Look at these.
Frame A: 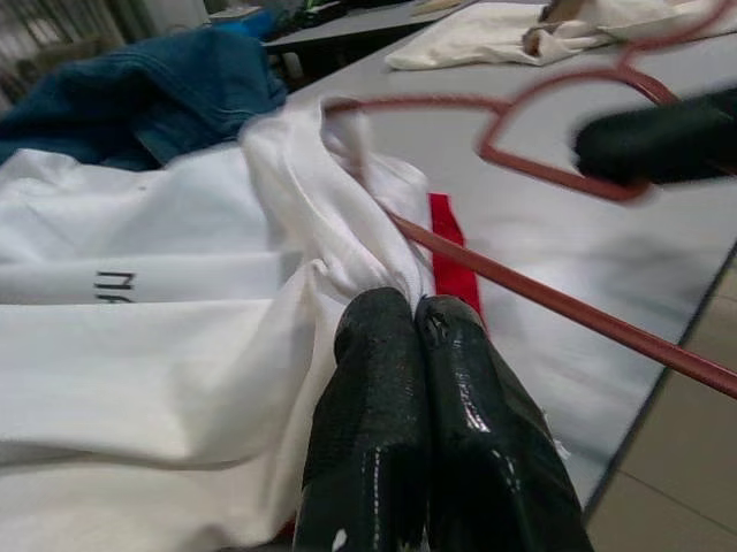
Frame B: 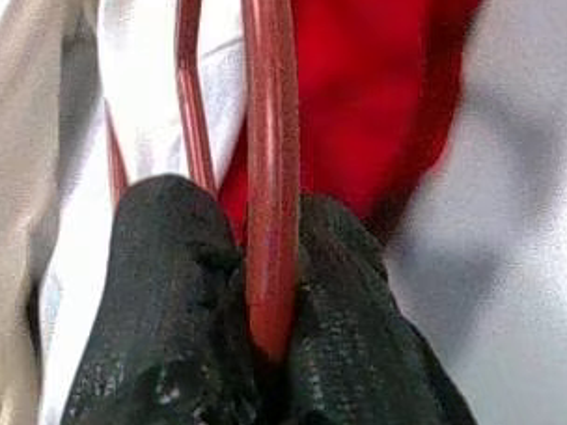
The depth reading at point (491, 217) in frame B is 17.5 centimeters.
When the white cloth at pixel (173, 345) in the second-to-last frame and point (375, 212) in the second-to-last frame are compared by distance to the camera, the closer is point (375, 212) in the second-to-last frame.
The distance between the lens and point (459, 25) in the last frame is 20.3 centimeters.
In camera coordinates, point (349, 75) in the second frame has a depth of 18.6 centimeters.
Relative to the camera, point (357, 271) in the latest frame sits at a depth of 7.6 centimeters.
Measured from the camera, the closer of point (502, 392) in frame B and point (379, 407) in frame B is point (379, 407) in frame B.
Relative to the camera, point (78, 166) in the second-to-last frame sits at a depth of 31.4 centimeters.
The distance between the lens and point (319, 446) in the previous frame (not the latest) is 6.2 centimeters.
